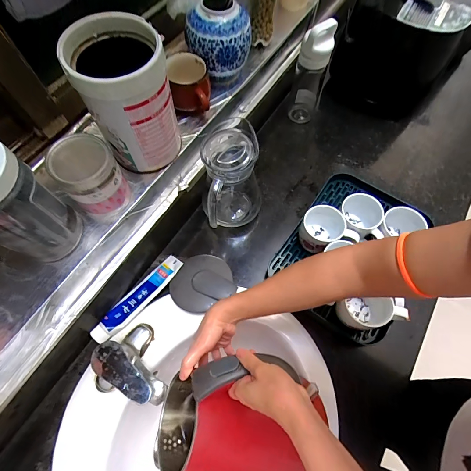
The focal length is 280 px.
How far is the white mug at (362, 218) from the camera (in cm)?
58.7
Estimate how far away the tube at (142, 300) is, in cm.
56.5
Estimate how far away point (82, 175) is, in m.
0.397
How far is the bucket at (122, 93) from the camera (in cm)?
43.8
